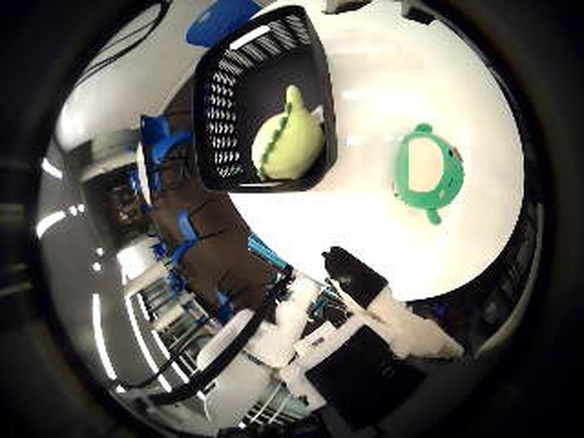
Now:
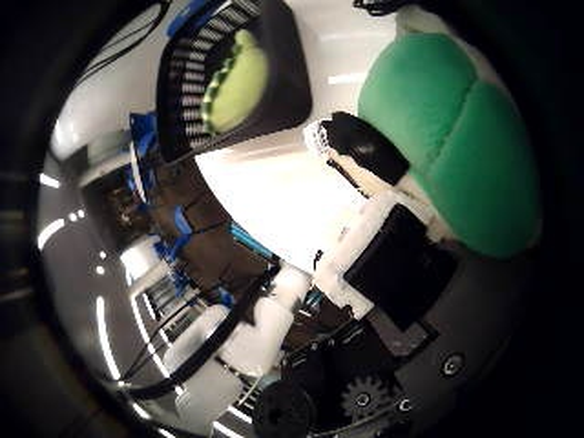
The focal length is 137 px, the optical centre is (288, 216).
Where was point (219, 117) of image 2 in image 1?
[272, 167]
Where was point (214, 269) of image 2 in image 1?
[213, 274]
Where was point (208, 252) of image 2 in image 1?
[209, 258]
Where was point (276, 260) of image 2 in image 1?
[289, 270]
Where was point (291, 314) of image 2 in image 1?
[305, 315]
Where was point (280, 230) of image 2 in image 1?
[299, 247]
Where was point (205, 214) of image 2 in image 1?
[208, 220]
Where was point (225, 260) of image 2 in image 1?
[225, 266]
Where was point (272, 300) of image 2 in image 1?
[291, 303]
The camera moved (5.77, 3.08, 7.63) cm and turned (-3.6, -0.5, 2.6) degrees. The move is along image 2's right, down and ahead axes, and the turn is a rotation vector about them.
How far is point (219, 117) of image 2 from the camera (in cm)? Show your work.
Same point in image 1: (272, 167)
Lens distortion: too large to triangulate
Depth ≈ 13.7 cm
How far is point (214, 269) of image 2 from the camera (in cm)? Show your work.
Same point in image 1: (213, 274)
Lens distortion: too large to triangulate
Depth ≈ 300.7 cm
